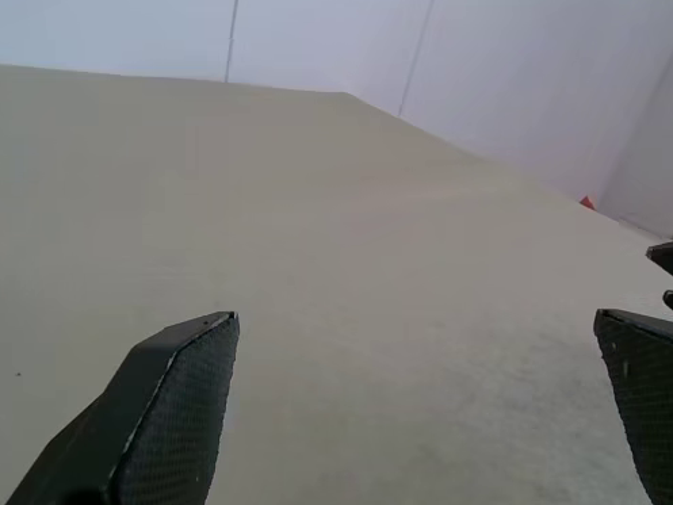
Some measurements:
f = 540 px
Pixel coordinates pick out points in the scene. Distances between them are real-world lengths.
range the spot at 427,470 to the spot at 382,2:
0.752 meters
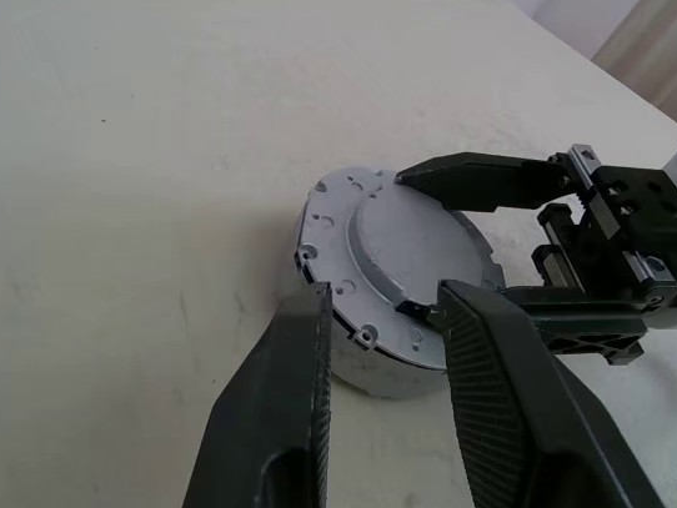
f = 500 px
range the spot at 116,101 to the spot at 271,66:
0.107 meters
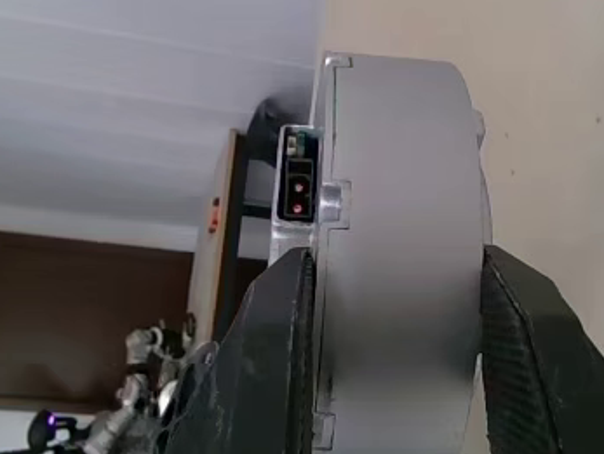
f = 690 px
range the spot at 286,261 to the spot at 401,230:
0.016 meters
